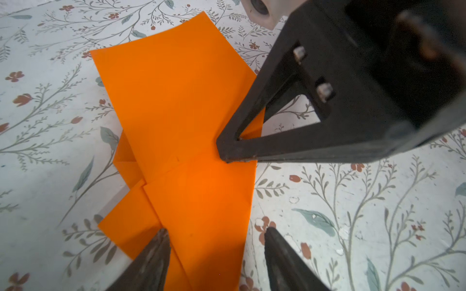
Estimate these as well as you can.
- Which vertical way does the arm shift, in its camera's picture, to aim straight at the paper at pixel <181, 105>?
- Up.
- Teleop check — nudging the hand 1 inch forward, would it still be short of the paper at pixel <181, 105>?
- Yes.
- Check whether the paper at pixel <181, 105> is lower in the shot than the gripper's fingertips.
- No.
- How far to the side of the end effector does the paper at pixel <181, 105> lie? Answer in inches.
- Left 1.0 inches.
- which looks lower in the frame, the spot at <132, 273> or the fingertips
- The spot at <132, 273>.
